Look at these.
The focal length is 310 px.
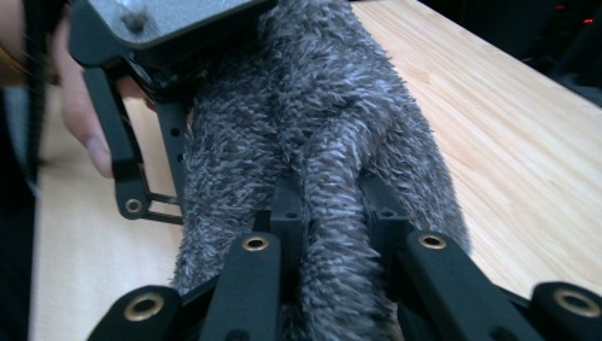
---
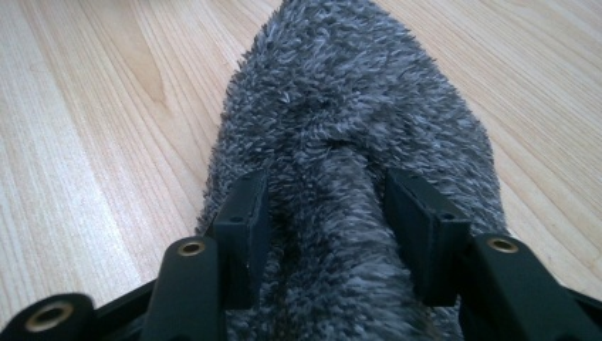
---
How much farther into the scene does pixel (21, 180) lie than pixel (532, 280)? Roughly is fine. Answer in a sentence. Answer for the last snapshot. It's 7 cm farther away.
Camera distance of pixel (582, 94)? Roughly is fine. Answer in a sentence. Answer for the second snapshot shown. I'd say 17 cm.
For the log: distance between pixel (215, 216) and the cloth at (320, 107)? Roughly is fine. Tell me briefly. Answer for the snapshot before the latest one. 5 cm
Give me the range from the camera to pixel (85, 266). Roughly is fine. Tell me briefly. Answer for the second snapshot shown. 11 cm.
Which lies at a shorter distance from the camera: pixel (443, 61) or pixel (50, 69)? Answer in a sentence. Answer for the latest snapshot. Pixel (50, 69) is closest.
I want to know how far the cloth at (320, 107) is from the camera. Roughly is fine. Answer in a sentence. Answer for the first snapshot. It's 9 cm away.
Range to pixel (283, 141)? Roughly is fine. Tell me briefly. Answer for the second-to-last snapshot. 9 cm from the camera.
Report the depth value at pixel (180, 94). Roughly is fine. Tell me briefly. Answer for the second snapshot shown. Around 15 cm.
